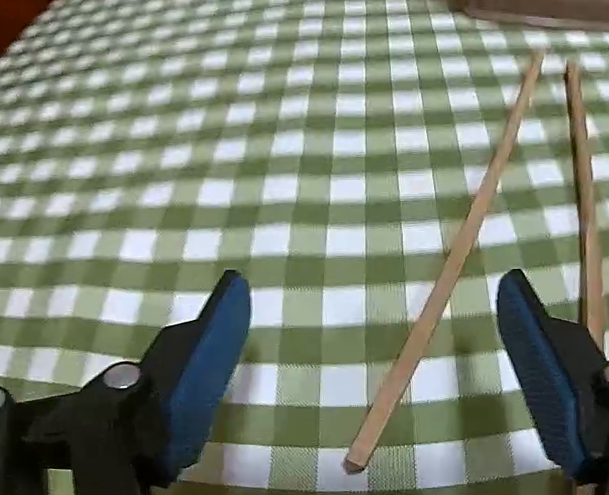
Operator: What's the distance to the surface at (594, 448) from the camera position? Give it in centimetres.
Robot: Approximately 6.3 centimetres.
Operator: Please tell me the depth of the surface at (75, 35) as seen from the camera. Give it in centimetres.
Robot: Approximately 35.9 centimetres.
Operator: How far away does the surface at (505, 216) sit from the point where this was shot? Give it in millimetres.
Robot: Approximately 180 millimetres.
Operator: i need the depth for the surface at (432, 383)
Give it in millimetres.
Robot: Approximately 148 millimetres.
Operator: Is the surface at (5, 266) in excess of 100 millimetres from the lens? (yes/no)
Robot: Yes.
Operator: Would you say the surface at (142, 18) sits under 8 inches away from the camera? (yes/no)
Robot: No.
